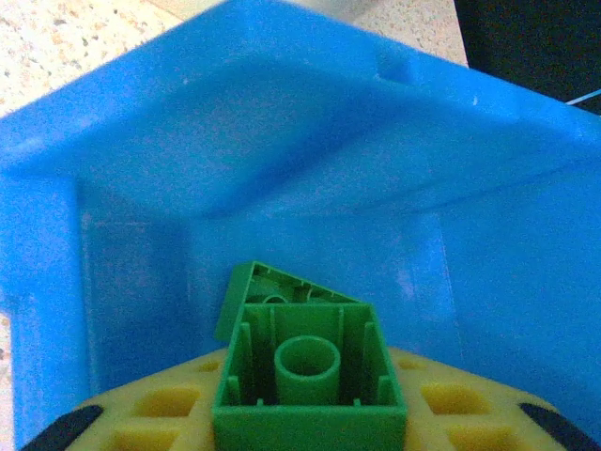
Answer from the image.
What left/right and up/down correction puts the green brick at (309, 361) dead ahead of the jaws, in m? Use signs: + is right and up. (0.000, 0.005)
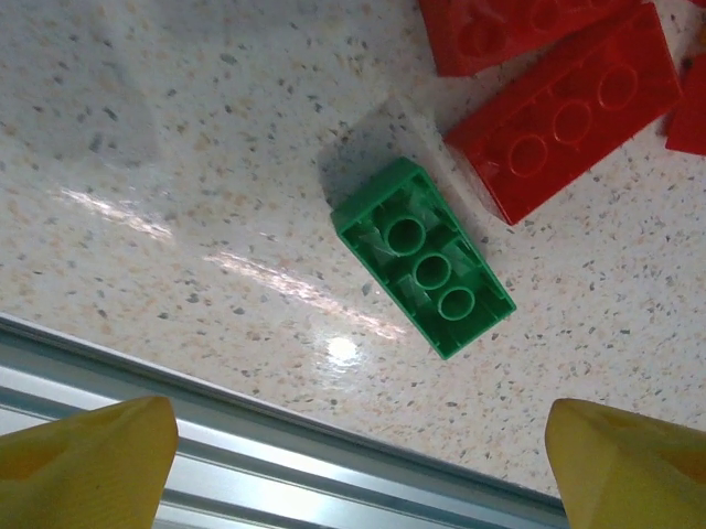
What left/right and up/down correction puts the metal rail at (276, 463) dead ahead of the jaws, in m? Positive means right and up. (-0.036, -0.090)
